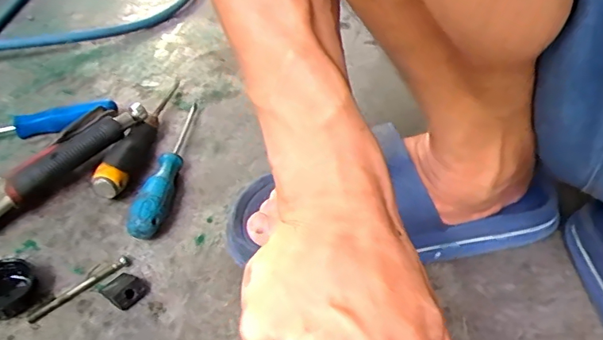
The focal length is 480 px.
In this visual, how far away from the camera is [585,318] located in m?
0.355

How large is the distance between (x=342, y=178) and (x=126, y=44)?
1.790 feet

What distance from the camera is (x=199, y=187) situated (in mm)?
451

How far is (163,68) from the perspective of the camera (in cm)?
62.0

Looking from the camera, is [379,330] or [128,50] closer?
[379,330]

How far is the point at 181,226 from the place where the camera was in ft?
1.351

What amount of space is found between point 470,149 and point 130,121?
318 millimetres

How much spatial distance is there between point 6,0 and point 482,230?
2.507ft

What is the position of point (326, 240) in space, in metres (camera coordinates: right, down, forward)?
(0.012, 0.033, 0.226)

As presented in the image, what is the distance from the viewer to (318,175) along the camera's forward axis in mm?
237

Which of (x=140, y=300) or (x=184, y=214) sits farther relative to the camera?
(x=184, y=214)

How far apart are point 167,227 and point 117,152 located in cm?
8.9

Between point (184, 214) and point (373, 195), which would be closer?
point (373, 195)

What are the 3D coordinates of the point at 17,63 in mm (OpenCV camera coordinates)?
(-365, -136, 617)

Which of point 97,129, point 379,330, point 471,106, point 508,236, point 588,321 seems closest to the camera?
point 379,330

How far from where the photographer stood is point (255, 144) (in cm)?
49.9

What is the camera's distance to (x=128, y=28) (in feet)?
2.223

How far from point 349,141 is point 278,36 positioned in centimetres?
6.8

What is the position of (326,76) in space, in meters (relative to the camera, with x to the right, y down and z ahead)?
(0.013, -0.047, 0.242)

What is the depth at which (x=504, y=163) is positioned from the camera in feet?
1.122

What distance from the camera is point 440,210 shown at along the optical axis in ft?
1.192

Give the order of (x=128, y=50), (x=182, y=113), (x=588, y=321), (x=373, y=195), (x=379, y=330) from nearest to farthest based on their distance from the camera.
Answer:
1. (x=379, y=330)
2. (x=373, y=195)
3. (x=588, y=321)
4. (x=182, y=113)
5. (x=128, y=50)

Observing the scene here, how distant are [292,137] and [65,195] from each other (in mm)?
282
